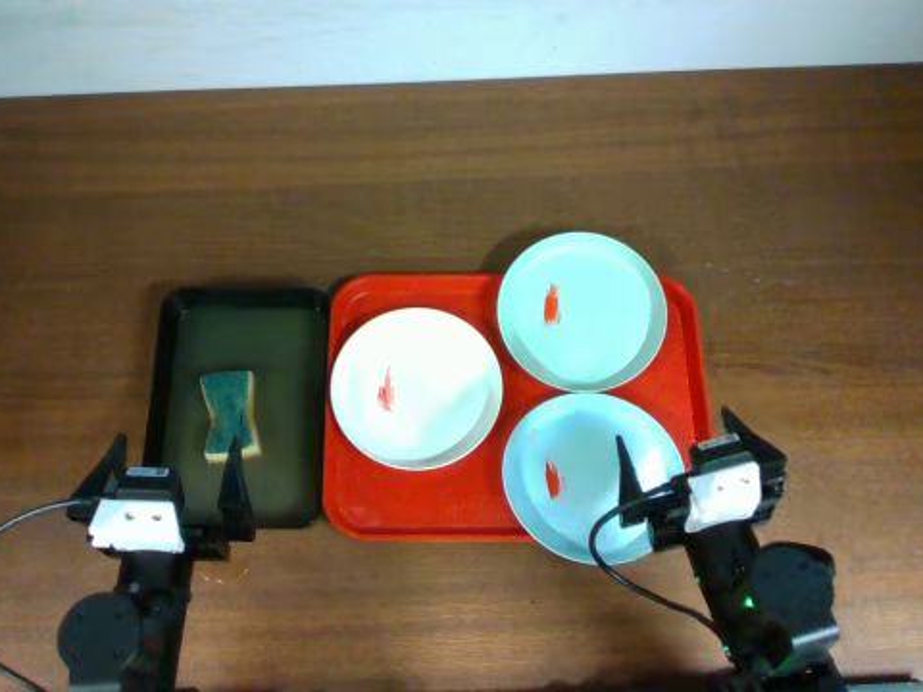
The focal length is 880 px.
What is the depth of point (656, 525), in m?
0.716
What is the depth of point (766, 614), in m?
0.608
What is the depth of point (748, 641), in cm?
66.3
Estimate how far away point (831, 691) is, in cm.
63.7
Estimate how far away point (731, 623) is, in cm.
67.6
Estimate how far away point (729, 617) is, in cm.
67.8
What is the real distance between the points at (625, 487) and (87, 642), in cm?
43.1
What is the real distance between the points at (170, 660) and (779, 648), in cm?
44.4
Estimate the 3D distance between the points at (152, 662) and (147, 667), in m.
0.006
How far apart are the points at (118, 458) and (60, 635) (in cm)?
19.5
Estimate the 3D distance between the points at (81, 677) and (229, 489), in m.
0.182
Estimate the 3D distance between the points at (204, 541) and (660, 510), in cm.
36.7
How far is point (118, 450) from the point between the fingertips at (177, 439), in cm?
5.0
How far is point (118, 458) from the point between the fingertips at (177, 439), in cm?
5.3
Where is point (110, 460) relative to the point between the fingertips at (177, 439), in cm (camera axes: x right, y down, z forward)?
-4.9, 1.5, -2.8
